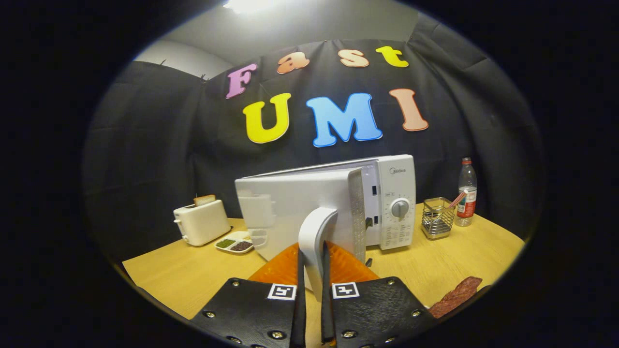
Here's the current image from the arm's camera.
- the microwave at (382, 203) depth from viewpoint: 27.9 centimeters
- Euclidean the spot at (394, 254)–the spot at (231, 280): 33.9 centimeters
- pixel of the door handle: (314, 241)
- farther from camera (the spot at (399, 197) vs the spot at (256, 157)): the spot at (256, 157)
